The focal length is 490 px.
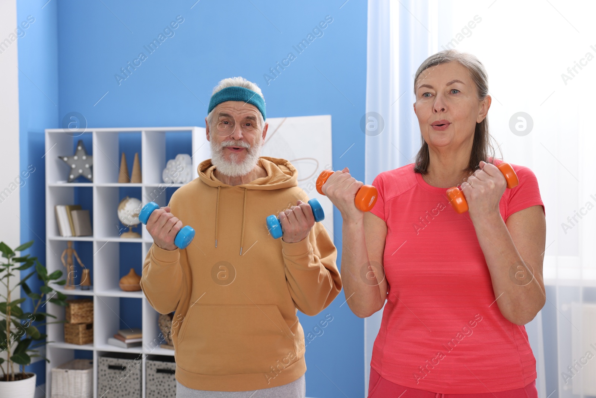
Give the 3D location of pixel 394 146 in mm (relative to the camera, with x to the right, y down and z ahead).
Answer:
(549, -300, 2756)

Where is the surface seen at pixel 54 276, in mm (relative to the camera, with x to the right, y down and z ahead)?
(-1521, 487, 3037)

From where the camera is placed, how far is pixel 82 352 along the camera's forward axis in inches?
139

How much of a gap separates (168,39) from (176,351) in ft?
8.14

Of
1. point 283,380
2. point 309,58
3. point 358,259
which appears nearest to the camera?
point 358,259

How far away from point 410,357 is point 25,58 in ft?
10.8

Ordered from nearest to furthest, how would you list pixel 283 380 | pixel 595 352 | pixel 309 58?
pixel 283 380
pixel 595 352
pixel 309 58

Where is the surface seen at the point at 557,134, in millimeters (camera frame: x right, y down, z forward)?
(1323, -326, 2471)

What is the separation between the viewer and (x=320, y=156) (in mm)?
3041

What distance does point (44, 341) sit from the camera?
10.7 ft

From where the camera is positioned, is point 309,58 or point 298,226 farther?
point 309,58

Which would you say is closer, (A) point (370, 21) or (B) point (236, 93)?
(B) point (236, 93)

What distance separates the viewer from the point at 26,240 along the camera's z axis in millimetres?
3268

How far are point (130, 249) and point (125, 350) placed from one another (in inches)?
27.1

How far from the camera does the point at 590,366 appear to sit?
2.38 meters

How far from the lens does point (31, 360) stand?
3.24 m

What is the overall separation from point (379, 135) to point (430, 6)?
2.46 feet

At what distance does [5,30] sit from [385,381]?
3213 millimetres

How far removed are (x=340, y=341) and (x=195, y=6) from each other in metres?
2.41

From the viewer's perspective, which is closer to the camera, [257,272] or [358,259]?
[358,259]

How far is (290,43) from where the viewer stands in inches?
122

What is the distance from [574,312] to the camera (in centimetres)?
242

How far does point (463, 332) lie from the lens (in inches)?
43.2
